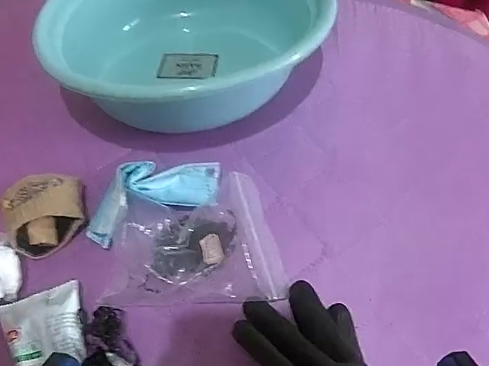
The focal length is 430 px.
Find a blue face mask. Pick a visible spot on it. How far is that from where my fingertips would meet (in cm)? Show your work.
Where the fingertips would meet: pixel (266, 350), depth ≈ 12.9 cm
Blue face mask: pixel (191, 186), depth ≈ 32.3 cm
Forward = object depth - fingertip depth = 32.3 - 12.9 = 19.4 cm
Right of the fingertips ≈ -5.5 cm
Down from the fingertips ≈ -7.3 cm
Distance = √(forward² + right² + down²) = √(19.4² + (-5.5)² + (-7.3)²) = 21.4 cm
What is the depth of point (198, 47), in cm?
42.0
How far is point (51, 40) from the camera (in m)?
0.31
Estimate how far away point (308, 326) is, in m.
0.27
